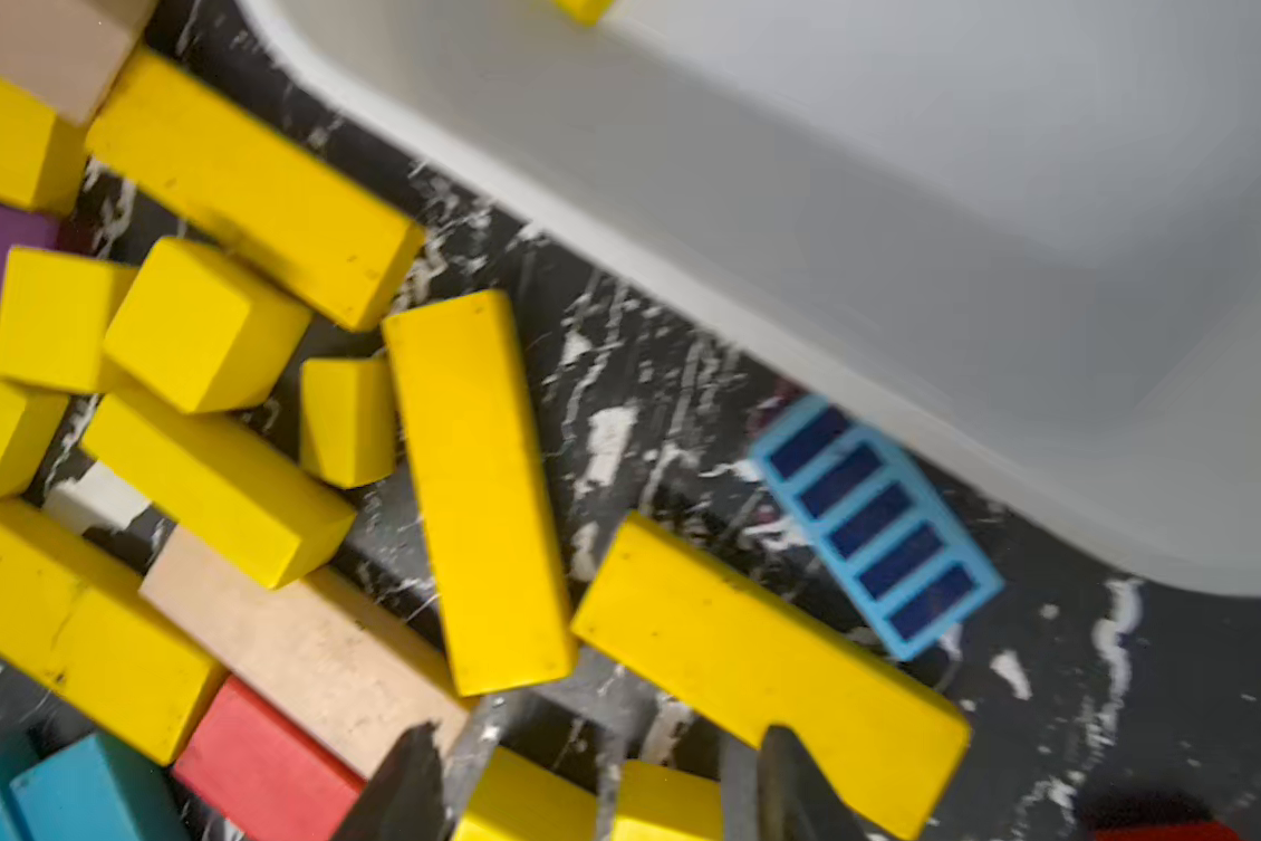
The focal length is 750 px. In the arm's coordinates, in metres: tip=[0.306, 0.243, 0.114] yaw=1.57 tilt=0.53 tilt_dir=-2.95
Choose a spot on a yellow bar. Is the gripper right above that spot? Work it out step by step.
Yellow bar: at (672, 617)
Going straight down, the gripper lands at: (645, 587)
Gap right in the picture ≈ 0.006 m
Gap up in the picture ≈ -0.006 m
Picture right, in the arm's axes = (cos(yaw), sin(yaw)) = (cos(1.57), sin(1.57)) = (0.001, 1.000)
Picture up, in the arm's axes = (-sin(yaw), cos(yaw)) = (-1.000, 0.001)
Move = gap right * picture right + gap up * picture up = 0.006 * (0.001, 1.000) + (-0.006) * (-1.000, 0.001) = (0.006, 0.006) m
Goal = tip + move = (0.306, 0.243) + (0.006, 0.006) = (0.312, 0.249) m
Distance to move = sqrt(0.006^2 + 0.006^2) = 0.008 m
Lined up (within 0.02 m)? 0.008 < 0.02, so yes
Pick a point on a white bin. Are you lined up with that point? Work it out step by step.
White bin: at (1134, 86)
Going straight down, the gripper lands at: (645, 587)
Gap right in the picture ≈ 0.116 m
Gap up in the picture ≈ 0.113 m
Picture right, in the arm's axes = (cos(yaw), sin(yaw)) = (cos(1.57), sin(1.57)) = (0.001, 1.000)
Picture up, in the arm's axes = (-sin(yaw), cos(yaw)) = (-1.000, 0.001)
Move = gap right * picture right + gap up * picture up = 0.116 * (0.001, 1.000) + 0.113 * (-1.000, 0.001) = (-0.113, 0.116) m
Goal = tip + move = (0.306, 0.243) + (-0.113, 0.116) = (0.193, 0.359) m
Distance to move = sqrt((-0.113)^2 + 0.116^2) = 0.162 m
Lined up (within 0.02 m)? 0.162 >= 0.02, so no
